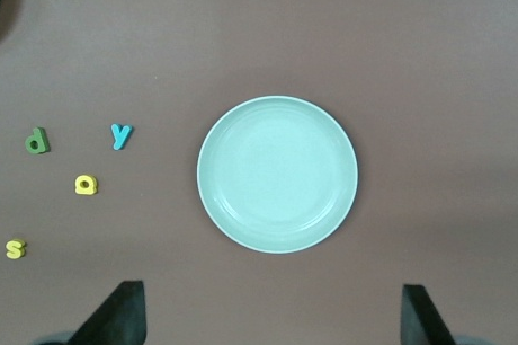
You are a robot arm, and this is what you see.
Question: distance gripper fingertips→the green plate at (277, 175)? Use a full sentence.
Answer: Measured at the fingertips, my distance to the green plate at (277, 175) is 396 mm.

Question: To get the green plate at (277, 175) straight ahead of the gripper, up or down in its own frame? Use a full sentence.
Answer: In the tool frame, the vertical direction toward the green plate at (277, 175) is down.

